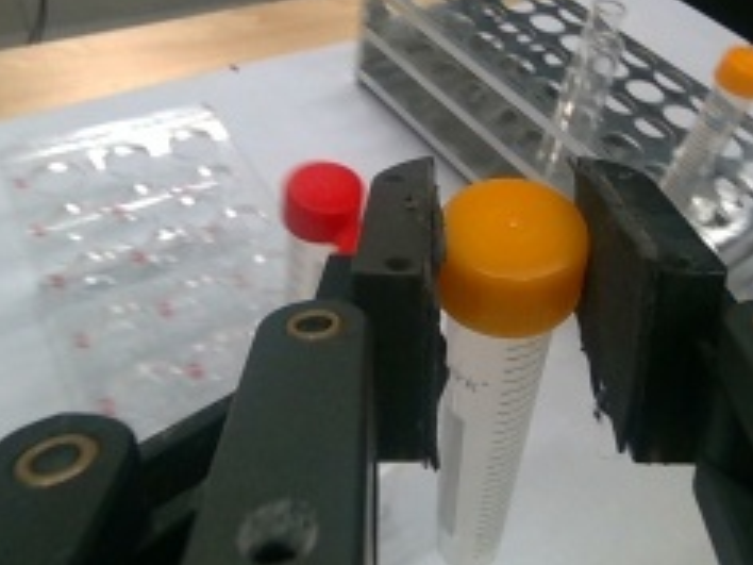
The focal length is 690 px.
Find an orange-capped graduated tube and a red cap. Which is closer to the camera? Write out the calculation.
Orange-capped graduated tube: pixel (512, 279), depth ≈ 9.6 cm
Red cap: pixel (323, 186), depth ≈ 17.4 cm
Compare the depths: 9.6 < 17.4
Closer to the camera: orange-capped graduated tube
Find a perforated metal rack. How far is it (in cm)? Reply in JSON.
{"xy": [470, 23], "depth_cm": 36.4}
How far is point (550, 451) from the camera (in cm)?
27.1
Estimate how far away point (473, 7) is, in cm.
37.8
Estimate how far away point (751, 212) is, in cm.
28.4
